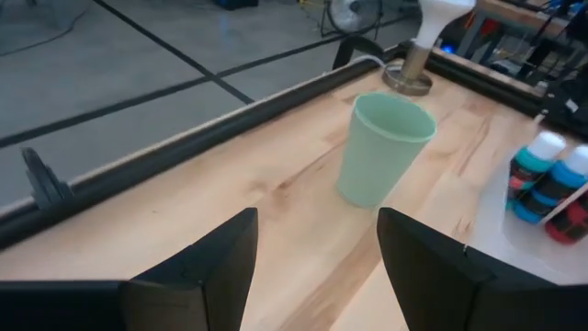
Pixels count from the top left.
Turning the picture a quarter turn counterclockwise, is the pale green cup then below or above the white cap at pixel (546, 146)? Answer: below
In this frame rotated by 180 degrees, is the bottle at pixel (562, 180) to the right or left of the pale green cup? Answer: left
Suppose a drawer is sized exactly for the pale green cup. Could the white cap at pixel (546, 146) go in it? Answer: yes
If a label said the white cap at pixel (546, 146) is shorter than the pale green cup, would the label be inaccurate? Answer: no
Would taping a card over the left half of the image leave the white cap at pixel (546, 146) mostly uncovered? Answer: yes
